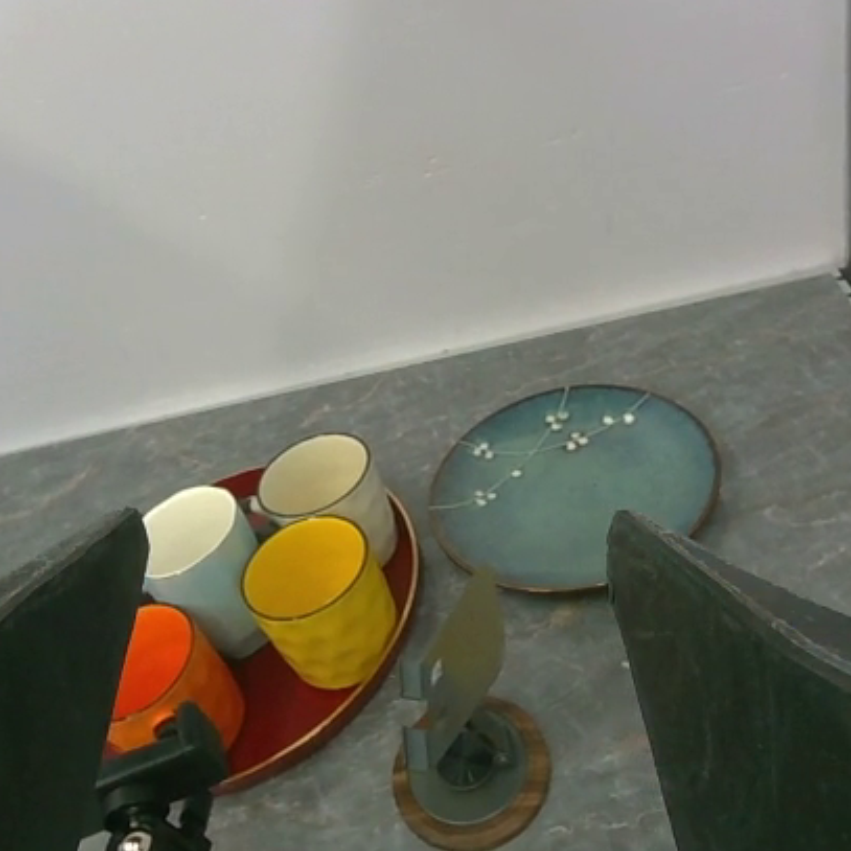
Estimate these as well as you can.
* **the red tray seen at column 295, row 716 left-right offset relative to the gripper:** left 2.2 inches
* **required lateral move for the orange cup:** left
